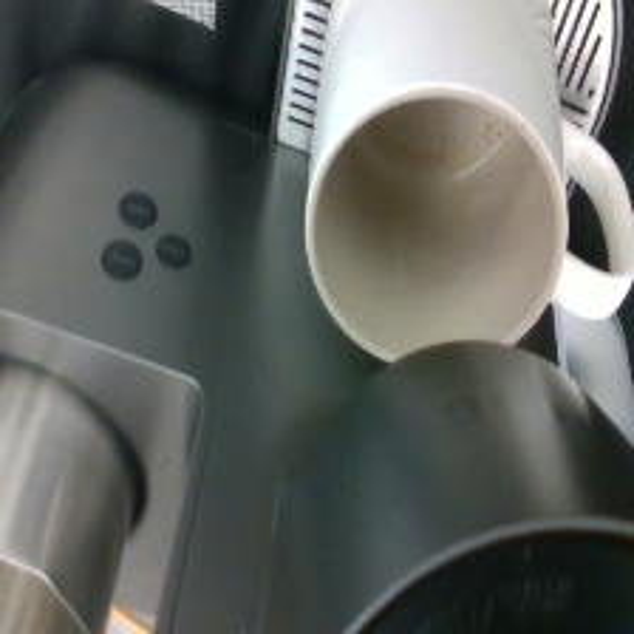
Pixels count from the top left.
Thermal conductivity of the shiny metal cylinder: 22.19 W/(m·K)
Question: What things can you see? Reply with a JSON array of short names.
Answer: ["mug with a handle", "dark cylindrical object", "shiny metal cylinder", "round dots", "slotted panel"]

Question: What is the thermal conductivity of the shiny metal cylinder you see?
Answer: The shiny metal cylinder's thermal conductivity is 22.19 W/(m·K).

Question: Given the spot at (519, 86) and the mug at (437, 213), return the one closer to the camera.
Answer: Should be the spot at (519, 86).

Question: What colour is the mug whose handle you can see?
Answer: White

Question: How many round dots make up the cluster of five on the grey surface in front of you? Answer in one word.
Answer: Three

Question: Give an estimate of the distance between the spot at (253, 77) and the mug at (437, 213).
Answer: About 108 mm.

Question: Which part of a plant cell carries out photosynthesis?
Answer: The chloroplast

